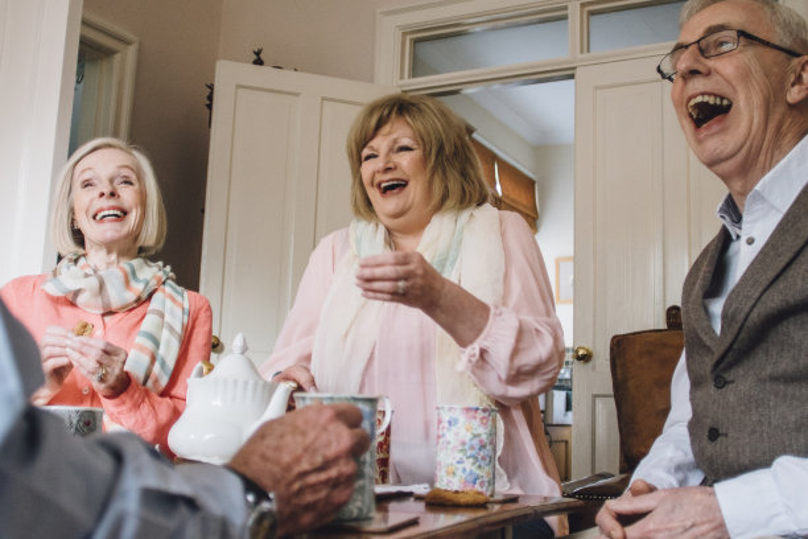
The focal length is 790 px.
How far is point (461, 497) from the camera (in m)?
1.068
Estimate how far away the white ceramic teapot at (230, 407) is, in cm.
101.2
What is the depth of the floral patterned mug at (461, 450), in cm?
110.0
